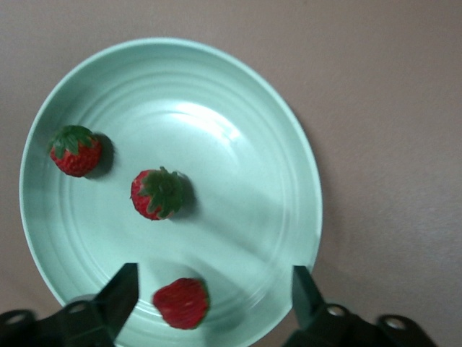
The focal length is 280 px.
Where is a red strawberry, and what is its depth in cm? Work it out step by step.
Location: (182, 303)
Edges: (173, 282), (196, 327)
Size in pixels = √((196 - 173)² + (327 - 282)²) = 51 px
Physical size ≈ 3.1 cm
Distance from the camera = focal length · physical size / size in pixels = 280 · 3.1 / 51 = 17.0 cm
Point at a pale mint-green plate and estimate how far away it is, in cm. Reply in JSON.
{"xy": [177, 105], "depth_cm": 17.9}
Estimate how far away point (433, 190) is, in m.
0.157
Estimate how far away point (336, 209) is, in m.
0.170
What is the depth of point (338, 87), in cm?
16.3
